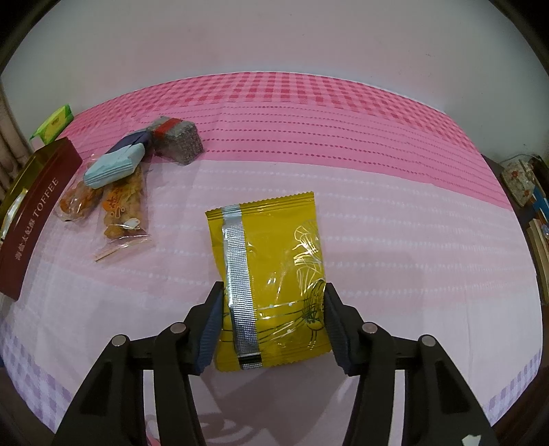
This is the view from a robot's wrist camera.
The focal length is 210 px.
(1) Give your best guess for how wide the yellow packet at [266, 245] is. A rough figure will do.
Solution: About 5 cm.
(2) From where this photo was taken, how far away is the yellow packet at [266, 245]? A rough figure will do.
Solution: About 12 cm.
